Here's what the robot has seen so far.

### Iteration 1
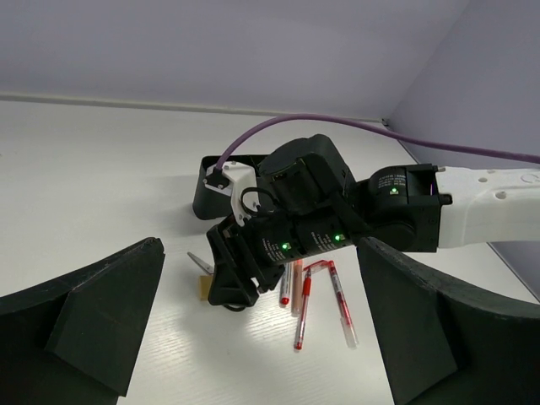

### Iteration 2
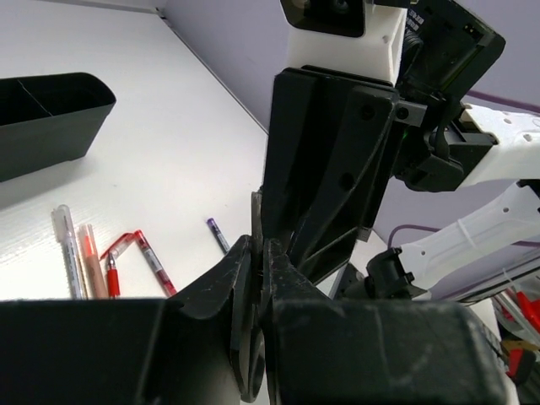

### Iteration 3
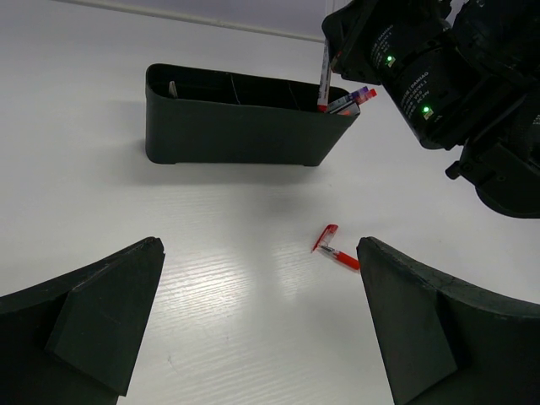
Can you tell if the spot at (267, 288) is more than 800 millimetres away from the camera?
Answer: No.
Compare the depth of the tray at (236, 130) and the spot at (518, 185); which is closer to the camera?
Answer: The spot at (518, 185).
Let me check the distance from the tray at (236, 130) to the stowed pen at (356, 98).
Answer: Approximately 153 millimetres.
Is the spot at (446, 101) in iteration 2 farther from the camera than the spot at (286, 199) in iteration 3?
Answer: No.
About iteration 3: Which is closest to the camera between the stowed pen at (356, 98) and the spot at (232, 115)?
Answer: The spot at (232, 115).
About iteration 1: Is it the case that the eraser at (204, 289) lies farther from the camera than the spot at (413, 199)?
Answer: Yes.
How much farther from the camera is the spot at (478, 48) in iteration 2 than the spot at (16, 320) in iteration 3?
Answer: 137 millimetres.
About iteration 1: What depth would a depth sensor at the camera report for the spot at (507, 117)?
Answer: Approximately 763 millimetres.
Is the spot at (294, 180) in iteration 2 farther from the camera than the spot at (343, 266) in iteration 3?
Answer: No.
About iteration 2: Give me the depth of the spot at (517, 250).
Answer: Approximately 721 millimetres.
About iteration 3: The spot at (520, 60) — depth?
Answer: Approximately 188 millimetres.
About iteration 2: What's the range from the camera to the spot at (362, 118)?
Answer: Approximately 151 millimetres.
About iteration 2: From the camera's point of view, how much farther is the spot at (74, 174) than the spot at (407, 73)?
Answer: Approximately 189 millimetres.
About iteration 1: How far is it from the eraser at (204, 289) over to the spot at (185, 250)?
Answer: Approximately 68 millimetres.
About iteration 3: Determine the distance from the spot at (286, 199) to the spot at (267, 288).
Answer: Approximately 120 millimetres.
